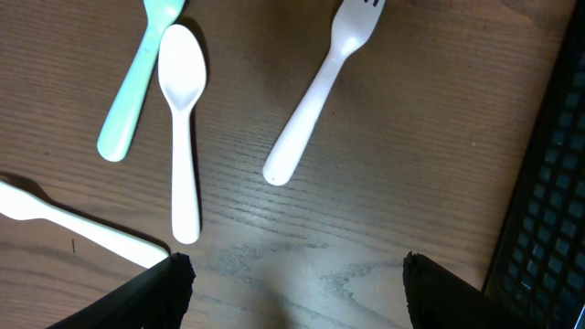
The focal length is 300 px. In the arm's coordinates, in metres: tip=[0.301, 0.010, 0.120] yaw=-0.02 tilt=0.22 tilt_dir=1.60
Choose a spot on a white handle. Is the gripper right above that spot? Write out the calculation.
White handle: at (287, 151)
Spot straight below the gripper: (295, 169)
Offset right in the image ≈ -0.005 m
Offset up in the image ≈ 0.014 m
Image right, in the arm's axes = (cos(yaw), sin(yaw)) = (cos(-0.02), sin(-0.02)) = (1.000, -0.020)
Image up, in the arm's axes = (-sin(yaw), cos(yaw)) = (0.020, 1.000)
Move = offset right × image right + offset up × image up = -0.005 × (1.000, -0.020) + 0.014 × (0.020, 1.000) = (-0.005, 0.014) m
New position = tip + move = (0.301, 0.010) + (-0.005, 0.014) = (0.296, 0.024) m
Length of the move = √((-0.005)² + 0.014²) = 0.015 m
Lined up (within 0.02 m)? 0.015 < 0.02, so yes
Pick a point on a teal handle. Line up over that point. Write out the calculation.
Teal handle: at (119, 128)
Spot straight below the gripper: (295, 169)
Offset right in the image ≈ -0.128 m
Offset up in the image ≈ 0.029 m
Image right, in the arm's axes = (cos(yaw), sin(yaw)) = (cos(-0.02), sin(-0.02)) = (1.000, -0.020)
Image up, in the arm's axes = (-sin(yaw), cos(yaw)) = (0.020, 1.000)
Move = offset right × image right + offset up × image up = -0.128 × (1.000, -0.020) + 0.029 × (0.020, 1.000) = (-0.127, 0.032) m
New position = tip + move = (0.301, 0.010) + (-0.127, 0.032) = (0.174, 0.042) m
Length of the move = √((-0.127)² + 0.032²) = 0.131 m
Lined up before moving (within 0.02 m)? 0.131 ≥ 0.02, so no
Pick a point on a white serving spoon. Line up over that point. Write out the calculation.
White serving spoon: at (181, 62)
Spot straight below the gripper: (295, 169)
Offset right in the image ≈ -0.077 m
Offset up in the image ≈ 0.074 m
Image right, in the arm's axes = (cos(yaw), sin(yaw)) = (cos(-0.02), sin(-0.02)) = (1.000, -0.020)
Image up, in the arm's axes = (-sin(yaw), cos(yaw)) = (0.020, 1.000)
Move = offset right × image right + offset up × image up = -0.077 × (1.000, -0.020) + 0.074 × (0.020, 1.000) = (-0.076, 0.076) m
New position = tip + move = (0.301, 0.010) + (-0.076, 0.076) = (0.225, 0.086) m
Length of the move = √((-0.076)² + 0.076²) = 0.107 m
Lined up before moving (within 0.02 m)? 0.107 ≥ 0.02, so no
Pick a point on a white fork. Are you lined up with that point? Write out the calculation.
White fork: at (342, 49)
Spot straight below the gripper: (295, 169)
Offset right in the image ≈ 0.029 m
Offset up in the image ≈ 0.084 m
Image right, in the arm's axes = (cos(yaw), sin(yaw)) = (cos(-0.02), sin(-0.02)) = (1.000, -0.020)
Image up, in the arm's axes = (-sin(yaw), cos(yaw)) = (0.020, 1.000)
Move = offset right × image right + offset up × image up = 0.029 × (1.000, -0.020) + 0.084 × (0.020, 1.000) = (0.031, 0.083) m
New position = tip + move = (0.301, 0.010) + (0.031, 0.083) = (0.332, 0.093) m
Length of the move = √(0.031² + 0.083²) = 0.089 m
Lined up (within 0.02 m)? 0.089 ≥ 0.02, so no
